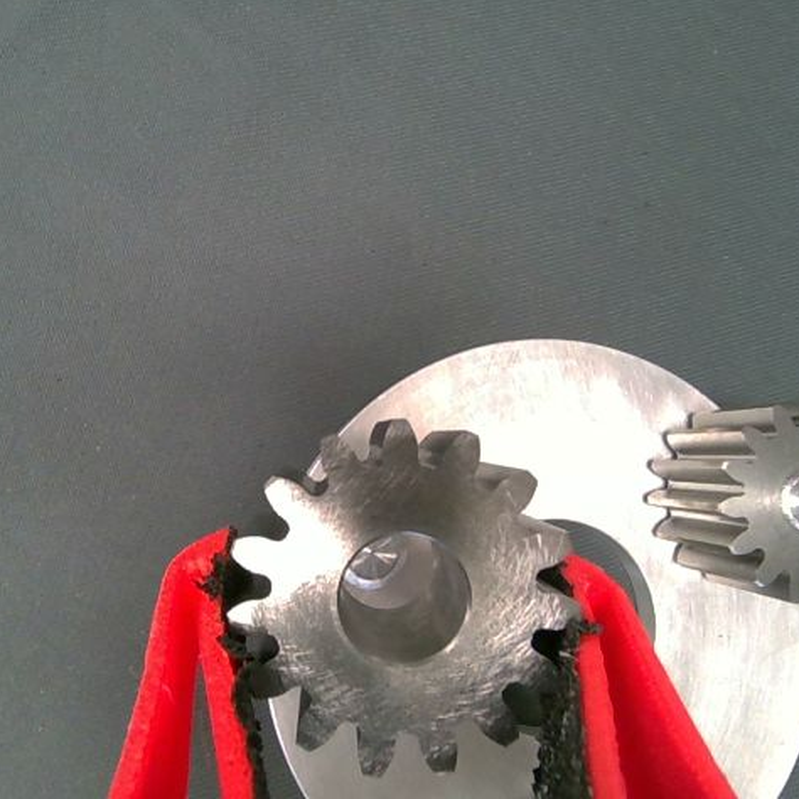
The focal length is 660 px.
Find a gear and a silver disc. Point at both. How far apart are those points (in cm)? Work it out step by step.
Gear: pixel (405, 609), depth ≈ 8.5 cm
Silver disc: pixel (570, 412), depth ≈ 14.9 cm
Gap across the image ≈ 5.2 cm
Depth gap = 14.9 - 8.5 = 6.4 cm
Distance = sqrt(gap across the image^2 + depth gap^2) = sqrt(5.2^2 + 6.4^2) = 8.2 cm
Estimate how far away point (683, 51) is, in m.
0.172
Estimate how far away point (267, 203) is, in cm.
15.5
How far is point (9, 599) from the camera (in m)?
0.141
